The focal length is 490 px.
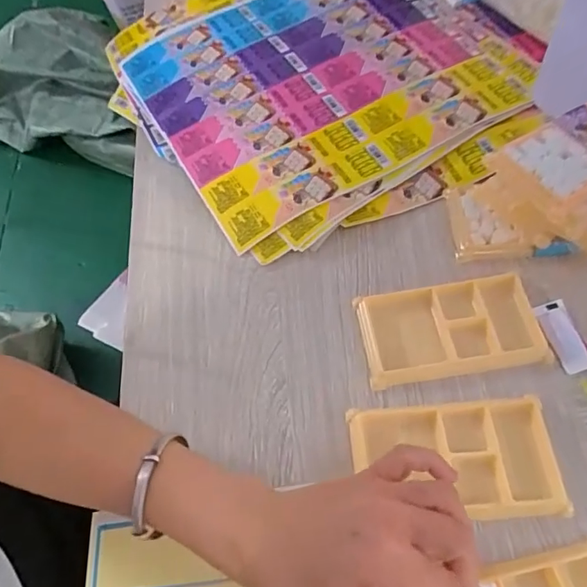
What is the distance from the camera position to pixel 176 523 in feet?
0.894

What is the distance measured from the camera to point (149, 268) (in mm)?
460

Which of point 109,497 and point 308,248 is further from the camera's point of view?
point 308,248

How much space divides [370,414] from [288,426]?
6.1 cm

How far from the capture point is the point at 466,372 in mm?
371

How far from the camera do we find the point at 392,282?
0.427m

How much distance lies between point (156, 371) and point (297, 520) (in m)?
0.184

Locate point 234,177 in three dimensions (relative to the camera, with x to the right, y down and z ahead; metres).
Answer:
(-0.055, -0.110, 0.466)

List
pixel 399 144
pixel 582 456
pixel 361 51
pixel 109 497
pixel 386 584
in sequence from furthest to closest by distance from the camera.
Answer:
pixel 361 51, pixel 399 144, pixel 582 456, pixel 109 497, pixel 386 584

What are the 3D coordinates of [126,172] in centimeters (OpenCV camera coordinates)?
(-48.4, -35.0, 142.8)

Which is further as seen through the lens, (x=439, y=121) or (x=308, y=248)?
(x=439, y=121)

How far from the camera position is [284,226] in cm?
44.3

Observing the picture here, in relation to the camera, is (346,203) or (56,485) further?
(346,203)

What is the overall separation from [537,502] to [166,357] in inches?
11.28

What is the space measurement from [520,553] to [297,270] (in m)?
0.261

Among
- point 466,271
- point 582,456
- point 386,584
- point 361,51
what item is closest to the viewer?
point 386,584

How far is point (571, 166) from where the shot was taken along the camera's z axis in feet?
1.258

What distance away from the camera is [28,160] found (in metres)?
1.556

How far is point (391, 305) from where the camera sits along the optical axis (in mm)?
397

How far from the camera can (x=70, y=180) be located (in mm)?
1529

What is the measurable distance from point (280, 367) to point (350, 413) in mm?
65

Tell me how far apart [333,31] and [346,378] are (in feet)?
1.515

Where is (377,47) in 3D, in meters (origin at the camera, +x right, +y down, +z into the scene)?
(0.098, -0.284, 0.569)
